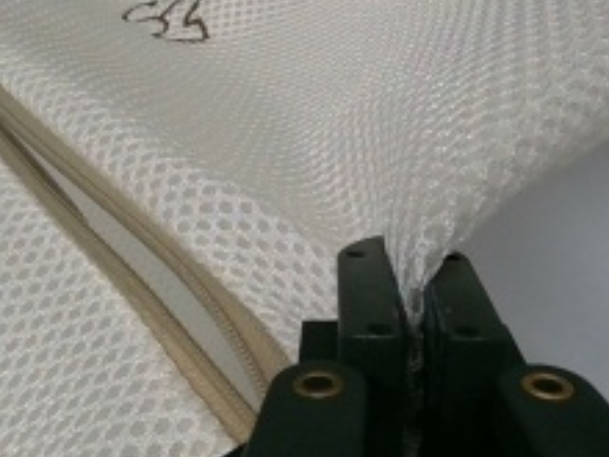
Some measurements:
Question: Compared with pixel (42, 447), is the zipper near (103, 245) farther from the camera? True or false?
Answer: True.

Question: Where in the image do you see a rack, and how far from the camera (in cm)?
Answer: No rack in this image.

